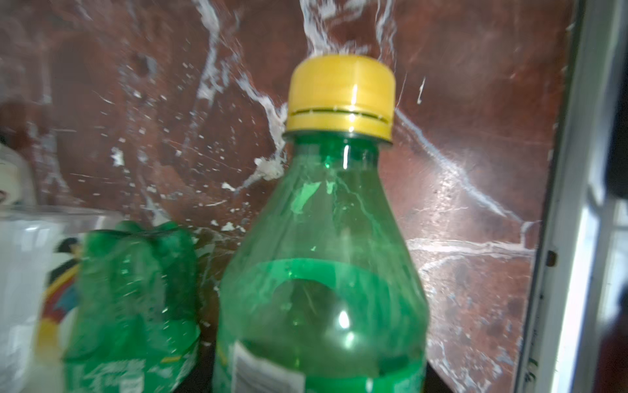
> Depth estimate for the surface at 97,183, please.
7.2 inches.
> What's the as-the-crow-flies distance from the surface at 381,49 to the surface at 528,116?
Roughly 4.1 inches in a straight line.
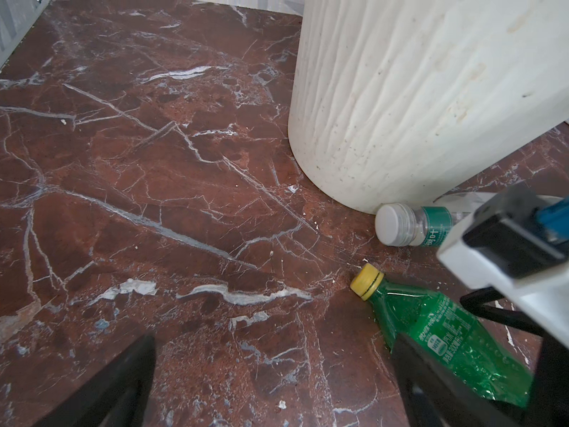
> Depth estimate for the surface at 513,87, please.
5.3 inches.
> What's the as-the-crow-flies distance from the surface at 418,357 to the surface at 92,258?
Roughly 10.2 inches in a straight line.
